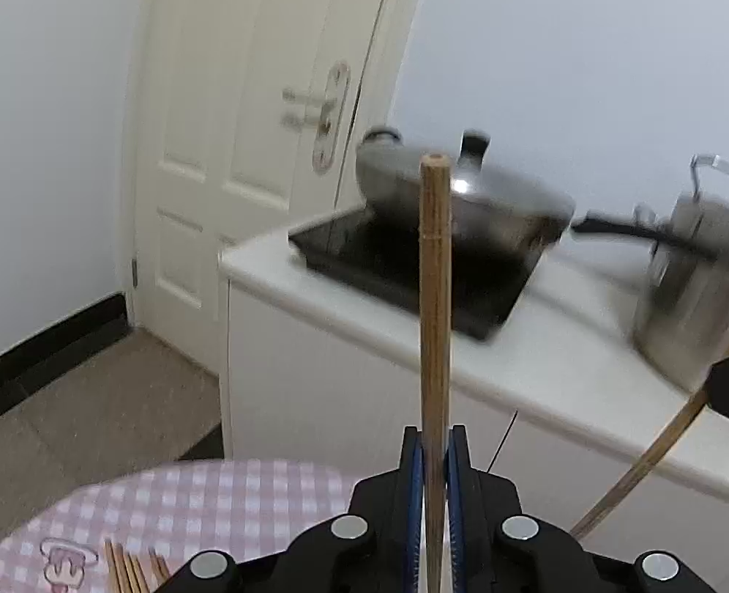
Q1. The spot at (406, 353) — depth?
(A) 734 mm (B) 1847 mm (C) 1165 mm (D) 463 mm
A1. (D) 463 mm

Q2. I want the depth gap: how far behind the spot at (613, 267) is the spot at (340, 89)?
(A) 53 mm (B) 33 mm (C) 85 mm (D) 135 mm
A2. (D) 135 mm

Q3. Give me the depth of the spot at (477, 438).
(A) 460 mm (B) 270 mm
A3. (A) 460 mm

Q4. depth of the spot at (320, 489)
(A) 3101 mm (B) 740 mm (C) 362 mm (D) 1515 mm
A4. (C) 362 mm

Q5. Camera distance of the spot at (409, 499)?
(A) 131 mm (B) 201 mm (C) 85 mm (D) 308 mm
A5. (C) 85 mm

Q6. Find the distance between the spot at (391, 484) and the camera.
(A) 92 mm (B) 54 mm
A6. (A) 92 mm

